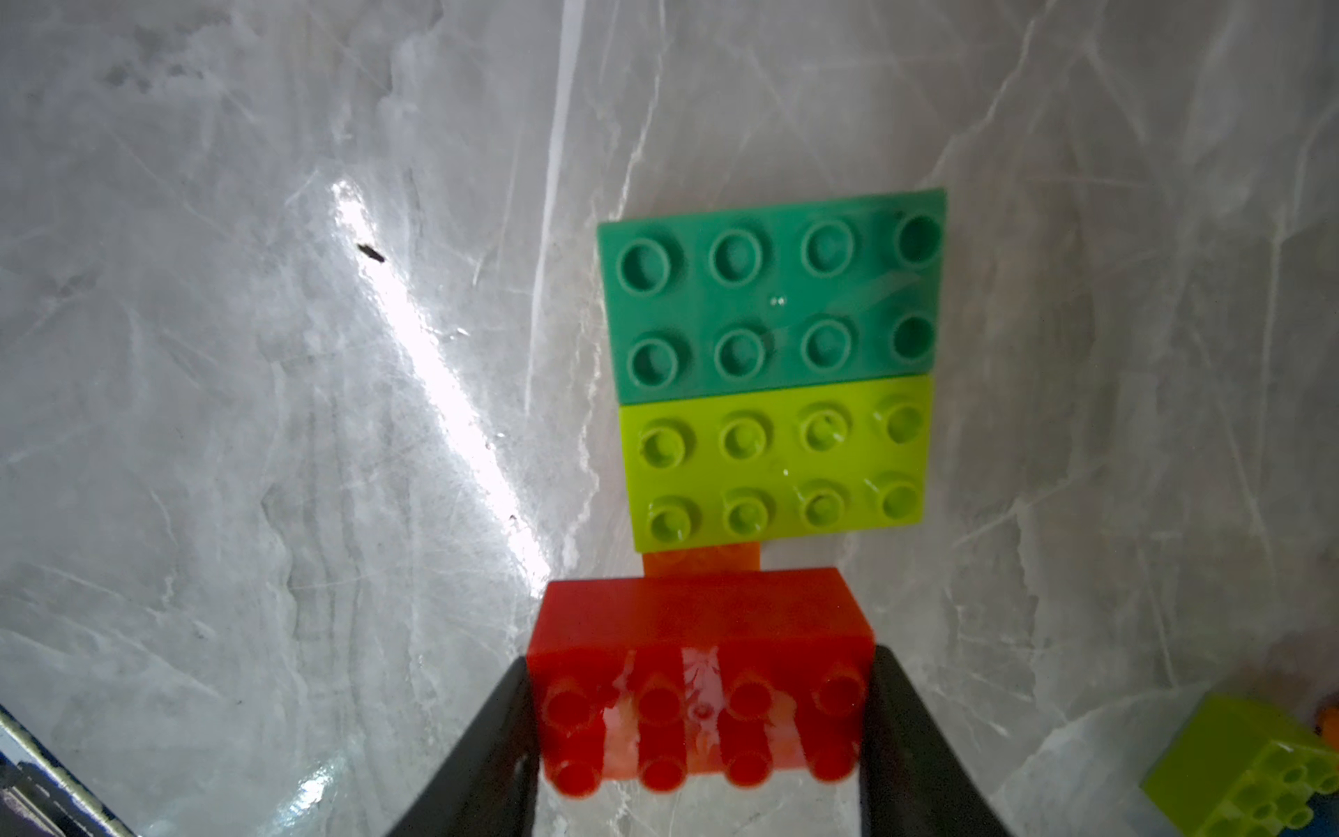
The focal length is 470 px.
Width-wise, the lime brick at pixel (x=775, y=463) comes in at 3.1 cm.
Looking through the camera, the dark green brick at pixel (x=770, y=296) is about 8.7 cm away.
